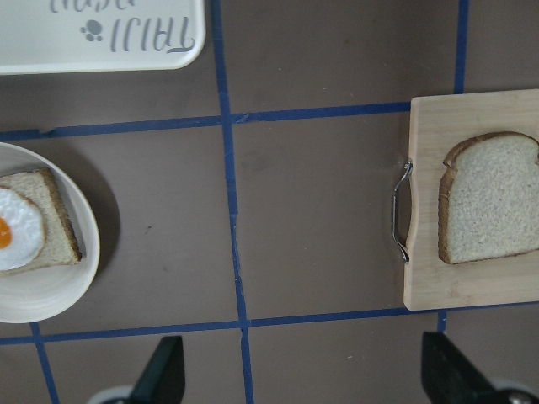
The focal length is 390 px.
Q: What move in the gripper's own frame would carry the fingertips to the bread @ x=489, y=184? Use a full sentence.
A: Seen from the gripper's frame, the fingertips reach the bread @ x=489, y=184 by moving 20.7 centimeters to the right, 4.9 centimeters up and 24.1 centimeters forward.
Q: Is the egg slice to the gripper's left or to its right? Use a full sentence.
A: Aligning the TCP with the egg slice requires a shift to the left.
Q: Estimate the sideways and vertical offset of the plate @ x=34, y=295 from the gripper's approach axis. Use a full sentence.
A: The alignment correction needed for the plate @ x=34, y=295 in gripper coordinates is 28.1 centimeters to the left and 7.9 centimeters down.
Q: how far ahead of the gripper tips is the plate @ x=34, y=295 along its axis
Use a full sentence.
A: Moving straight along its axis, the tool tip reaches the level of the plate @ x=34, y=295 after 27.5 centimeters.
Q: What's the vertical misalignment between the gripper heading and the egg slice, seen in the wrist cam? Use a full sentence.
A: To bring the jaws onto the egg slice vertically in the wrist view, the gripper should travel 1.4 centimeters up.
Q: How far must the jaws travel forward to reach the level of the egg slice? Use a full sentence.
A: The egg slice lies ahead of the gripper tips, along the gripper axis, by 23.8 centimeters.
